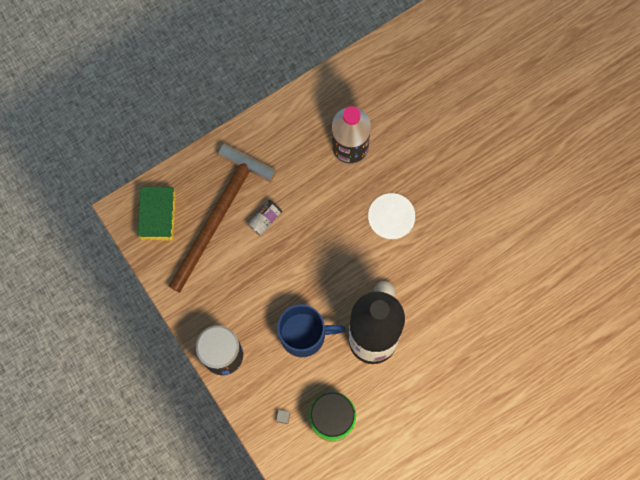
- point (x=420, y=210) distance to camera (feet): 7.0
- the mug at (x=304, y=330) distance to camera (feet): 6.8
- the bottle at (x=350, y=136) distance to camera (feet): 6.6
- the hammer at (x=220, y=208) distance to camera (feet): 6.9
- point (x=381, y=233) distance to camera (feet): 6.9
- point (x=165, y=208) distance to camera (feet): 6.9
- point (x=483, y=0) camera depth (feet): 7.3
